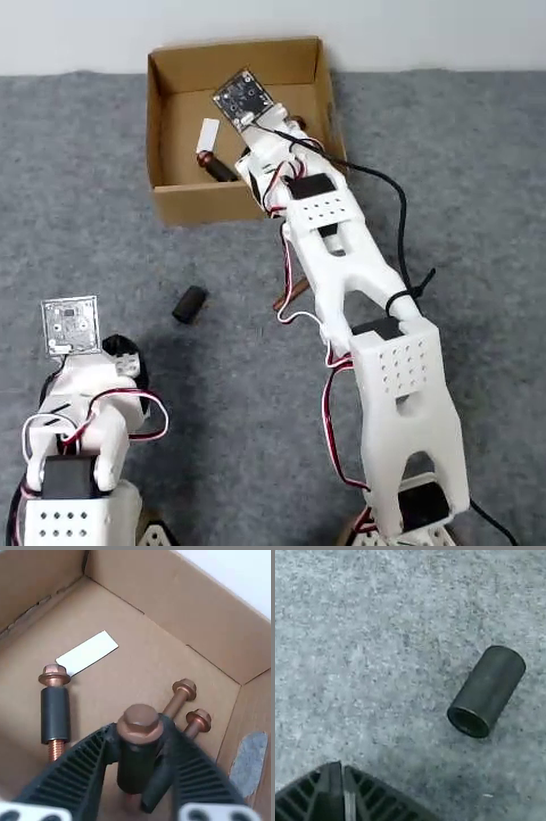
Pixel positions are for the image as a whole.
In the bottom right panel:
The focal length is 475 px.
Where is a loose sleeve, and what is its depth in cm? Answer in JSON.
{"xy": [488, 691], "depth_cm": 17.8}
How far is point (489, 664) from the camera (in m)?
0.18
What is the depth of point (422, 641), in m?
0.20
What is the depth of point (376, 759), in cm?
18.0
